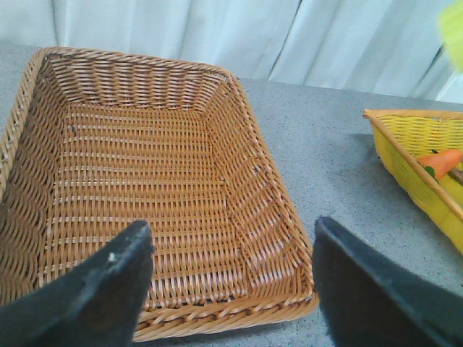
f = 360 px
Question: Would moving the gripper 0.18 metres in its pointing direction leave it still before the brown wicker basket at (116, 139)? Yes or no?
Answer: Yes.

Question: Which direction and how far sideways to align the fingertips with the brown wicker basket?
Answer: Left 0.125 metres.

